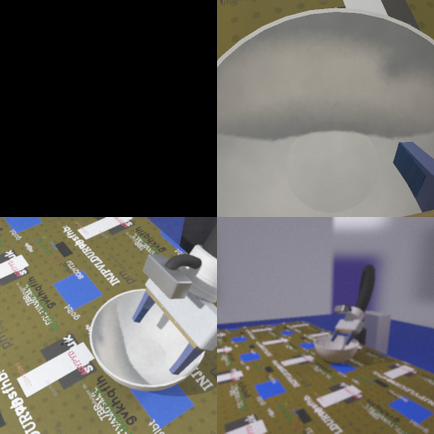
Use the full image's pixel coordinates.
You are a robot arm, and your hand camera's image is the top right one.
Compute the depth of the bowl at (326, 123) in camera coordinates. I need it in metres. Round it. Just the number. 0.18
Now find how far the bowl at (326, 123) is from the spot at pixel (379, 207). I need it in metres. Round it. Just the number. 0.07
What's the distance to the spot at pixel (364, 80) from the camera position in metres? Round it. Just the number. 0.17
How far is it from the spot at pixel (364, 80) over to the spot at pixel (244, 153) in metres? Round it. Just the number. 0.10
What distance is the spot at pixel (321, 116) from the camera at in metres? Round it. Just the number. 0.18
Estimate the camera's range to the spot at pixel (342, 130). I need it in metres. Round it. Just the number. 0.18
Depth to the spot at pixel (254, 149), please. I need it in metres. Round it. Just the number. 0.17
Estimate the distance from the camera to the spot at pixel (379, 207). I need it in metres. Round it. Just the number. 0.17
